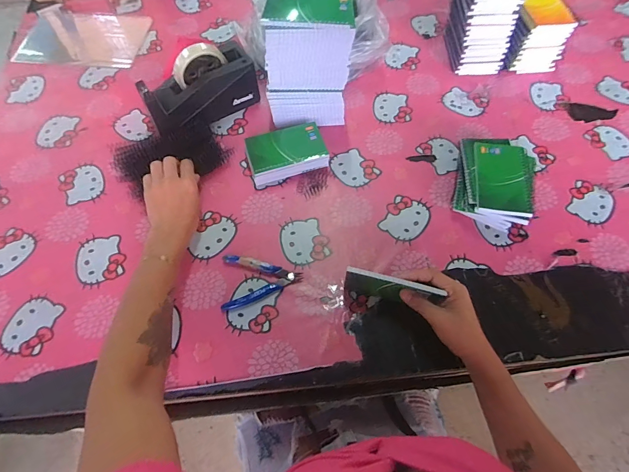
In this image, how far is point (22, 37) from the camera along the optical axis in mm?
861

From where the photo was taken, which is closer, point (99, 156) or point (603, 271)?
point (603, 271)

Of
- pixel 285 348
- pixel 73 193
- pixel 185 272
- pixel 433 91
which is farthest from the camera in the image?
pixel 433 91

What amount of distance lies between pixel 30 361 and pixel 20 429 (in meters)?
0.086

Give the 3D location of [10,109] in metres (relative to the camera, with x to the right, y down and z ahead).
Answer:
(-0.596, -0.248, 0.727)

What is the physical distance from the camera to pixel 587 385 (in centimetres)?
139.3

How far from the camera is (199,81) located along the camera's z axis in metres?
0.648

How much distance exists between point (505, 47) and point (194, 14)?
693mm

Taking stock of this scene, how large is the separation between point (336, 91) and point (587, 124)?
1.659 feet

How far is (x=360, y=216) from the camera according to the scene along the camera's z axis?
605 millimetres

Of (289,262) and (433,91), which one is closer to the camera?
(289,262)

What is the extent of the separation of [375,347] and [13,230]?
2.004ft

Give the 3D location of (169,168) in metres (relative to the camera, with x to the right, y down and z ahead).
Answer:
(-0.220, -0.103, 0.557)

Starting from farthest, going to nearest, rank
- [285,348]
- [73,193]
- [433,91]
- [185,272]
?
[433,91] → [73,193] → [185,272] → [285,348]

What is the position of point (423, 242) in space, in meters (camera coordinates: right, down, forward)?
(0.177, 0.010, 0.588)

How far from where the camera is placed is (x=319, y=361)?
50.5 cm

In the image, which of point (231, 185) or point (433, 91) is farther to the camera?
point (433, 91)

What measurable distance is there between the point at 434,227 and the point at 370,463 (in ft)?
1.240

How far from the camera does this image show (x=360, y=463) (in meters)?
0.332

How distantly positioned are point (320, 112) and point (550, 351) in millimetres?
526

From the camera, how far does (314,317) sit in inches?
21.02

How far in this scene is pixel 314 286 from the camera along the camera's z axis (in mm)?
553

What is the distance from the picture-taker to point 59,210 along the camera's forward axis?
2.043ft
